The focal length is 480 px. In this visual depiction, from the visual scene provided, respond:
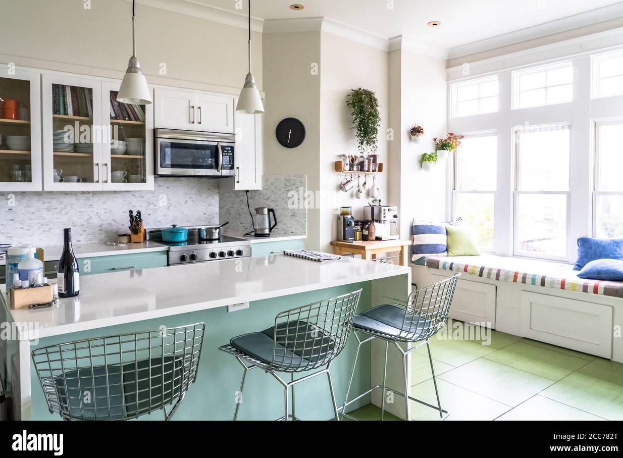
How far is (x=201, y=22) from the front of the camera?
4.41 m

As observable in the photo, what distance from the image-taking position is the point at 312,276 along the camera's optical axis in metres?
2.52

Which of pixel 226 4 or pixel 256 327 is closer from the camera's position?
pixel 256 327

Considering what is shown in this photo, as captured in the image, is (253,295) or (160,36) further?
(160,36)

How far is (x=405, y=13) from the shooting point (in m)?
4.43

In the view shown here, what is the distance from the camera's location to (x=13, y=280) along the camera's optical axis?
1964mm

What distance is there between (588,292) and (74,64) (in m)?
4.51

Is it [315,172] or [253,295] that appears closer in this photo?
[253,295]

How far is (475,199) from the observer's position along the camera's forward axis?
5.55m

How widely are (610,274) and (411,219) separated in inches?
81.1

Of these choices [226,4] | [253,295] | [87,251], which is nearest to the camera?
[253,295]

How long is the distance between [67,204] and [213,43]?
6.48 ft

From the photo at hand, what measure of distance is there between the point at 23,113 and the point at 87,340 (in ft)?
8.70

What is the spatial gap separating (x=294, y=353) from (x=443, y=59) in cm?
464

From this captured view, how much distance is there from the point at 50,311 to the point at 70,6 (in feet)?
9.68

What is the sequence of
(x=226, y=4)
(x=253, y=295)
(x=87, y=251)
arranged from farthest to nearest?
1. (x=226, y=4)
2. (x=87, y=251)
3. (x=253, y=295)

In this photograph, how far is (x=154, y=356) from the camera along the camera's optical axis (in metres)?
2.10

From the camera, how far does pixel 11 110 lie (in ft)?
11.4

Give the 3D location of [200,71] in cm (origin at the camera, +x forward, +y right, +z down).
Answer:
(441, -103, -146)

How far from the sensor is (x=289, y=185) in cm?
476

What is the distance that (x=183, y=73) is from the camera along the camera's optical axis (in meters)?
4.30

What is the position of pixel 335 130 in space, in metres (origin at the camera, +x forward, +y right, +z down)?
(4.80, 0.24, -1.00)

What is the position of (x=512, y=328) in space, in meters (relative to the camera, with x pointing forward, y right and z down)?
(4.48, 1.90, 0.94)
